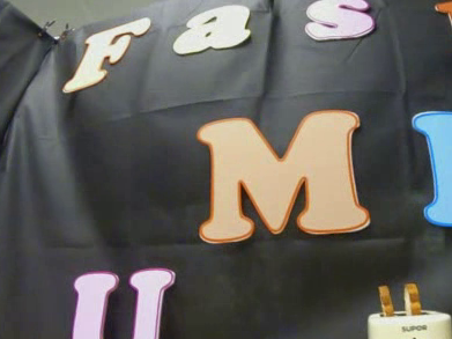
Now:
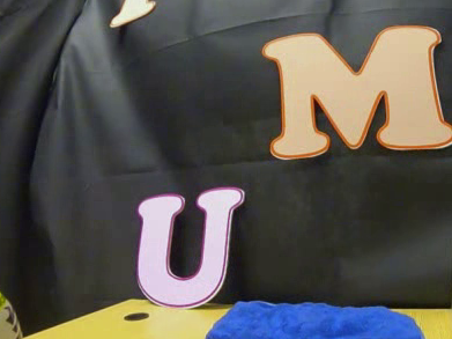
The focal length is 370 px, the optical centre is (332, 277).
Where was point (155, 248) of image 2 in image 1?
[89, 323]
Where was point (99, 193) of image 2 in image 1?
[39, 265]
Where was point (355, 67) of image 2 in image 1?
[279, 154]
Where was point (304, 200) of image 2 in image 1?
[230, 283]
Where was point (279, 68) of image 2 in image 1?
[211, 153]
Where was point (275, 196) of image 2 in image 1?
[203, 278]
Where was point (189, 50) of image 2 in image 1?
[131, 126]
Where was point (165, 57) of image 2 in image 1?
[110, 131]
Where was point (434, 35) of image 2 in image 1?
[353, 119]
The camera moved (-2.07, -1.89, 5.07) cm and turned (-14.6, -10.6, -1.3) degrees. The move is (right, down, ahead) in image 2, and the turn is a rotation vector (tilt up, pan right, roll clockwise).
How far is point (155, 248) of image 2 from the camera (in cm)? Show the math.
Match in image 1: (89, 323)
Lens distortion: too large to triangulate
Depth ≈ 85.1 cm
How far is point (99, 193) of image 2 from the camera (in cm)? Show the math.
Match in image 1: (39, 265)
Lens distortion: too large to triangulate
Depth ≈ 83.2 cm
